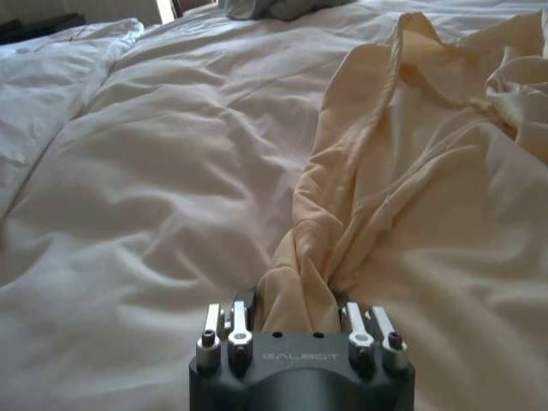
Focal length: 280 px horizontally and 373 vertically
Question: Please determine how far apart the point at [162, 144] and the clothes located at [360, 215] are. No need to be exact.
Answer: 26 cm

Question: camera to the clothes located at [360, 215] longer than camera to the point at [162, 144]?
Answer: nope

Question: Quick check: how far is the point at [51, 114] from the point at [494, 66]? No need to be exact.
Answer: 64 cm

Question: Please tell me the depth of the point at [409, 108] as seen from the camera. No need to be exact.
Answer: 30 cm

Question: When you look at this photo, can you tell me which of the two, the point at [494, 66] or the point at [476, 172], is positioned farther away from the camera that took it?
Answer: the point at [494, 66]

Question: how about the point at [187, 148], is it farther than 25 cm from the camera
Answer: yep

Question: Given the point at [413, 253] and the point at [51, 114], return the one closer to the camera.
Answer: the point at [413, 253]

Question: So how far is the point at [413, 253] from the point at [409, 108]? No need to be exact.
Answer: 16 cm

